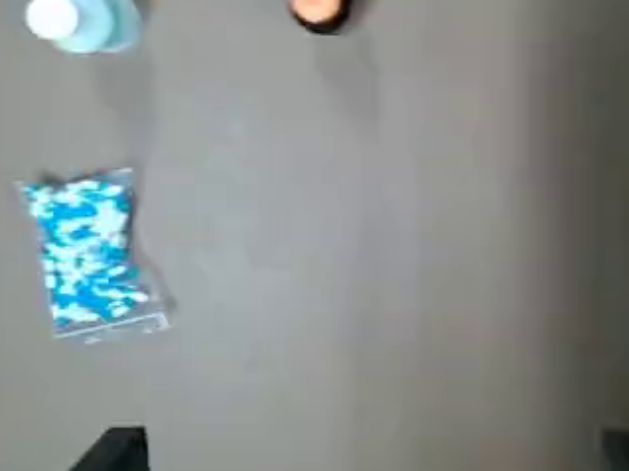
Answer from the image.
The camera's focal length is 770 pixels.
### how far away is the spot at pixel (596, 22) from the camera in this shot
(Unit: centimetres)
55 cm

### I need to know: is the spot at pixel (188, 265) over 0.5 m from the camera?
Yes

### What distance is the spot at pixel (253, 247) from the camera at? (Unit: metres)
0.63 m

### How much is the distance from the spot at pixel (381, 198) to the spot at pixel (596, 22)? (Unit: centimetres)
21 cm

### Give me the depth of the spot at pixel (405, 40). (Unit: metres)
0.58 m

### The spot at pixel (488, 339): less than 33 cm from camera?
No

